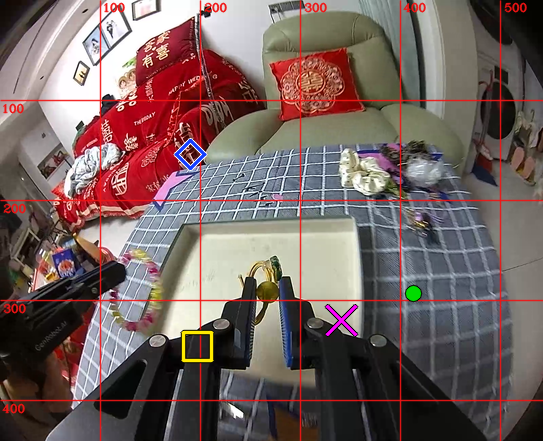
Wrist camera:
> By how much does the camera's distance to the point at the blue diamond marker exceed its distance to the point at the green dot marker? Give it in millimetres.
Around 742 millimetres
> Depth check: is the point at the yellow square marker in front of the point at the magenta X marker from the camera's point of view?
Yes
